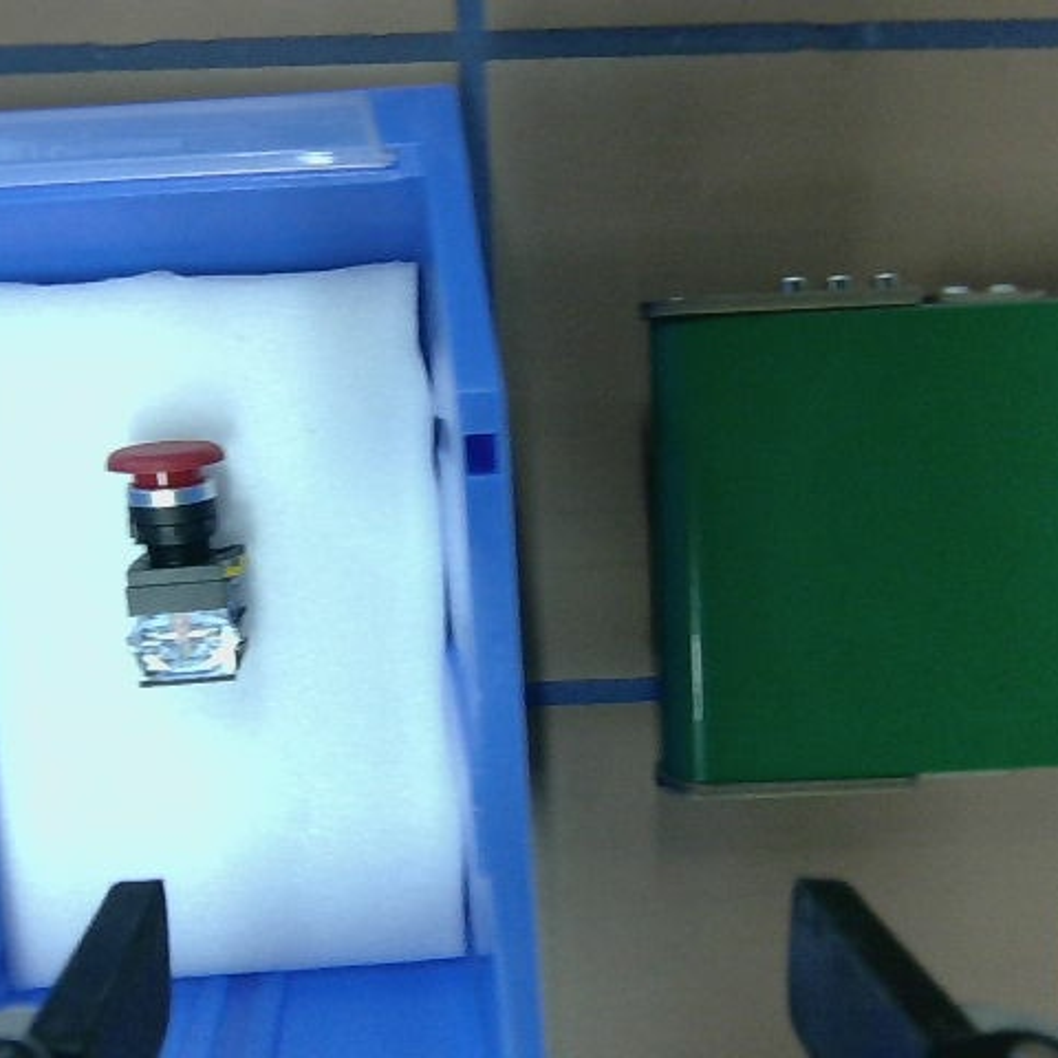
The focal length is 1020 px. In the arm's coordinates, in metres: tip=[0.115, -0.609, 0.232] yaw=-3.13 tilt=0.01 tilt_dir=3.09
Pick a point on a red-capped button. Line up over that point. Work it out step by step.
Red-capped button: at (162, 463)
Spot straight below the gripper: (441, 631)
Error right in the image ≈ -0.087 m
Error up in the image ≈ 0.063 m
Image right, in the arm's axes = (cos(yaw), sin(yaw)) = (cos(-3.13), sin(-3.13)) = (-1.000, -0.012)
Image up, in the arm's axes = (-sin(yaw), cos(yaw)) = (0.012, -1.000)
Move = error right × image right + error up × image up = -0.087 × (-1.000, -0.012) + 0.063 × (0.012, -1.000) = (0.088, -0.062) m
Goal = tip + move = (0.115, -0.609) + (0.088, -0.062) = (0.203, -0.671) m
Length of the move = √(0.088² + (-0.062)²) = 0.108 m
Lined up to begin with (within 0.02 m)? 0.108 ≥ 0.02, so no
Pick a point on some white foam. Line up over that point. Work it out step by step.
White foam: at (287, 794)
Spot straight below the gripper: (441, 631)
Error right in the image ≈ -0.057 m
Error up in the image ≈ -0.059 m
Image right, in the arm's axes = (cos(yaw), sin(yaw)) = (cos(-3.13), sin(-3.13)) = (-1.000, -0.012)
Image up, in the arm's axes = (-sin(yaw), cos(yaw)) = (0.012, -1.000)
Move = error right × image right + error up × image up = -0.057 × (-1.000, -0.012) + (-0.059) × (0.012, -1.000) = (0.056, 0.060) m
Goal = tip + move = (0.115, -0.609) + (0.056, 0.060) = (0.171, -0.549) m
Length of the move = √(0.056² + 0.060²) = 0.082 m
Lined up to begin with (within 0.02 m)? 0.082 ≥ 0.02, so no
